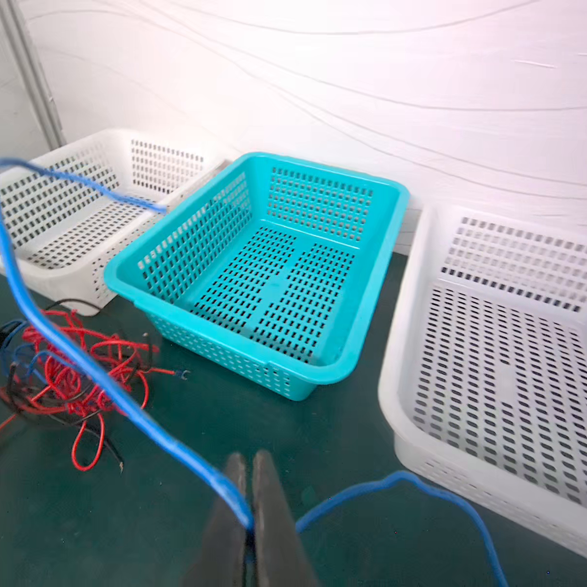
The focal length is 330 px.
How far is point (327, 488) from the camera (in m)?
0.29
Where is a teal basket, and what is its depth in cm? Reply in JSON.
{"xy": [254, 276], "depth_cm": 48.7}
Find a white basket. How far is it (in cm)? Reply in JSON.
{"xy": [541, 377], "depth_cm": 36.3}
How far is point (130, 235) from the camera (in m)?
0.39
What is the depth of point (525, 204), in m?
0.43
